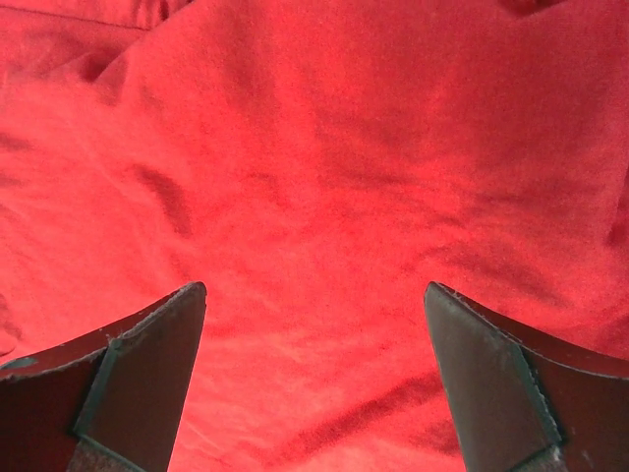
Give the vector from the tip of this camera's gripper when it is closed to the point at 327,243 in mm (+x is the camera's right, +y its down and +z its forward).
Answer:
(7, -18, 65)

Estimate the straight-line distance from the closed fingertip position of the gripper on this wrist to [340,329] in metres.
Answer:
0.093

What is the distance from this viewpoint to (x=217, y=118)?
20.3cm

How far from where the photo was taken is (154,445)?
10.3cm

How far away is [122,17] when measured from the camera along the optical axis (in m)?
0.196

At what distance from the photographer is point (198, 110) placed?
0.671 feet

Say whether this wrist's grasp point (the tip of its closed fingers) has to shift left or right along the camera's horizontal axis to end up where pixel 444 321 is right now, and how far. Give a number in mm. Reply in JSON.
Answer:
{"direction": "right", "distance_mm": 43}

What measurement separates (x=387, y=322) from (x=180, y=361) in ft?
0.434

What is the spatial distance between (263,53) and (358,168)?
0.072m

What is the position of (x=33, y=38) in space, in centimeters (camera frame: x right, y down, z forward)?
(-16.0, -11.3, 21.5)

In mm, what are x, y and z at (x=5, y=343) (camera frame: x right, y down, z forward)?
(-277, 91, 336)

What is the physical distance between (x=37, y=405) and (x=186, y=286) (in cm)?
7.5

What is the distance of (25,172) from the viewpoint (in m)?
0.254

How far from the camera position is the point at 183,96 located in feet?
0.669

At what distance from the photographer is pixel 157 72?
0.202 metres

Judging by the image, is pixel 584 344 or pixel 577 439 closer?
pixel 577 439

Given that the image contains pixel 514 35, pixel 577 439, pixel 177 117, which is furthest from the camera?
pixel 177 117

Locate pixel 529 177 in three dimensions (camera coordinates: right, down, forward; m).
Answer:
(0.096, -0.029, 0.174)

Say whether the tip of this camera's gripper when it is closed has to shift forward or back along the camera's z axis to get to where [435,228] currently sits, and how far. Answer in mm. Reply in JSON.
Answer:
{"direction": "forward", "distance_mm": 45}

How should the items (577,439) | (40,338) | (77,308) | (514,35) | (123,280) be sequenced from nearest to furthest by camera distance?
(577,439) → (514,35) → (123,280) → (77,308) → (40,338)

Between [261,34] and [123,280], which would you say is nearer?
[261,34]

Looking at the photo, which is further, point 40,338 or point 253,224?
point 40,338

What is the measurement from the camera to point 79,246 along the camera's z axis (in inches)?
10.50

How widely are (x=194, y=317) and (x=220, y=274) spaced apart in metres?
0.110

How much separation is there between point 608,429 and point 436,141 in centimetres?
14.3

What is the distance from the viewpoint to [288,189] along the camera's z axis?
208mm

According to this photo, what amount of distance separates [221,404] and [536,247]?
0.240 meters
